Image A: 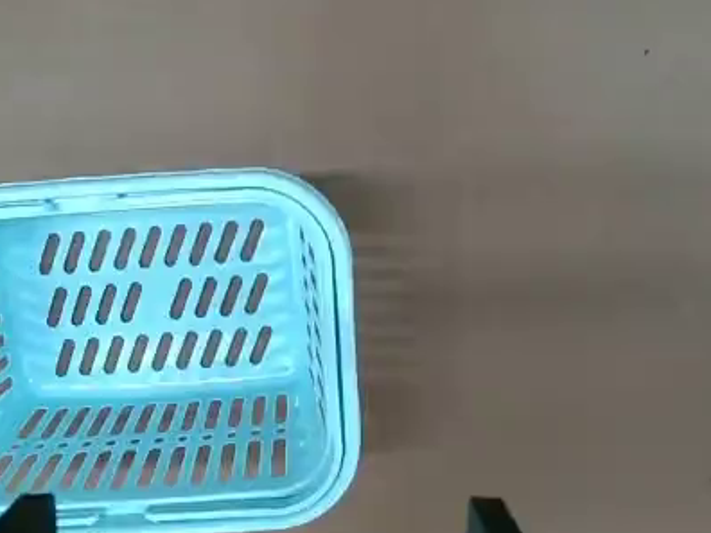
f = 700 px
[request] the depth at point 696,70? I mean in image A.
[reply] 59.3 cm.
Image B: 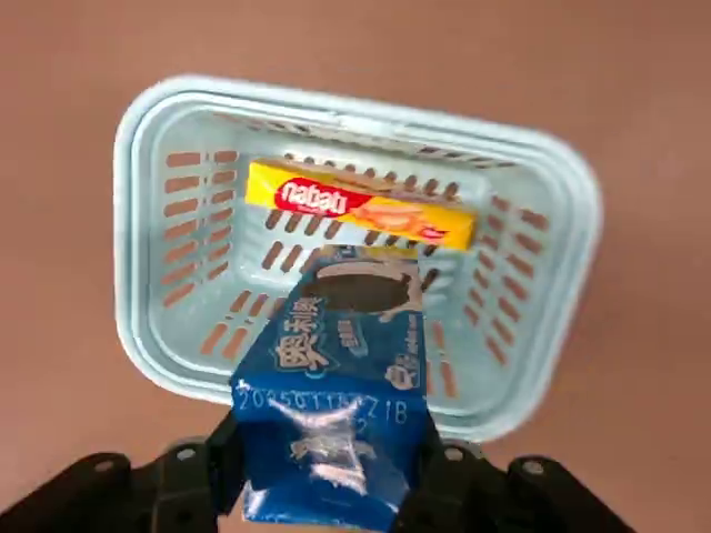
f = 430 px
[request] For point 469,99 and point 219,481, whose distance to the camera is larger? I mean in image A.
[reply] Point 469,99.
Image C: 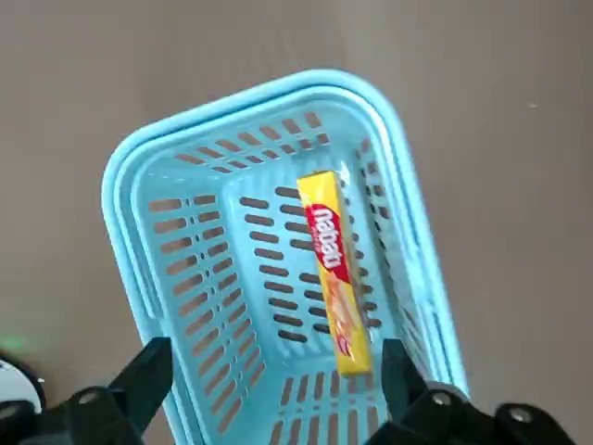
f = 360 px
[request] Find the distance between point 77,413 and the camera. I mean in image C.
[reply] 9.0 cm.
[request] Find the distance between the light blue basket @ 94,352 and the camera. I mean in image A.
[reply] 60.3 cm.
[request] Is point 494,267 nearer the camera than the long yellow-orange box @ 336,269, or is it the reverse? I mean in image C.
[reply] The long yellow-orange box @ 336,269.
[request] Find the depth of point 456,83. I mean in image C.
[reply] 39.6 cm.
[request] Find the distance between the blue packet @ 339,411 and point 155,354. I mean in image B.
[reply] 26.8 cm.
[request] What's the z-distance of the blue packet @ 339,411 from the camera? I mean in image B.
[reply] 11.6 cm.
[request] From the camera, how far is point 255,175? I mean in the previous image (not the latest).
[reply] 36.7 cm.
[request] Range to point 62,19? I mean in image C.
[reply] 45.6 cm.
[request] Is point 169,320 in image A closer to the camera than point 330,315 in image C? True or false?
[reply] False.
